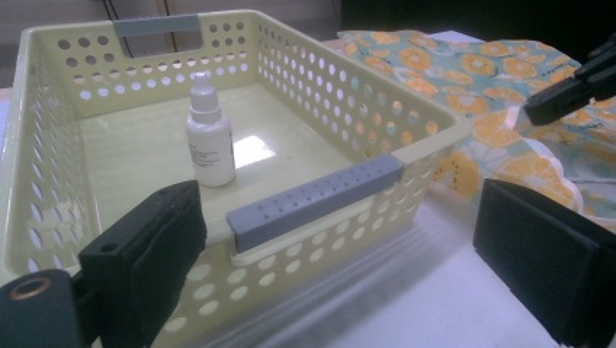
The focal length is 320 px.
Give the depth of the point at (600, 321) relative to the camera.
Approximately 6 cm.
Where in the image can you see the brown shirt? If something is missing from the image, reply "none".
none
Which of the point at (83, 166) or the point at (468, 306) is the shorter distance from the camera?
The point at (468, 306).
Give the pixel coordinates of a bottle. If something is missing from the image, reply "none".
(209, 137)
